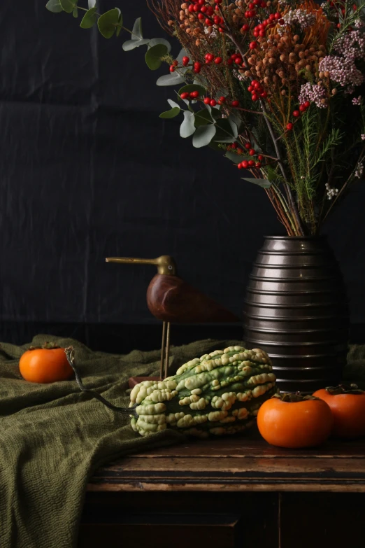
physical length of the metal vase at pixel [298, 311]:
0.177 m
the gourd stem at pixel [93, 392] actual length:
0.103 m
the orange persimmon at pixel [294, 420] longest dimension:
0.075 m
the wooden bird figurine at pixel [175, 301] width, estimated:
0.057 m
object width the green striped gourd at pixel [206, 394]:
0.083 m
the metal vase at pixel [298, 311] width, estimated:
0.118 m
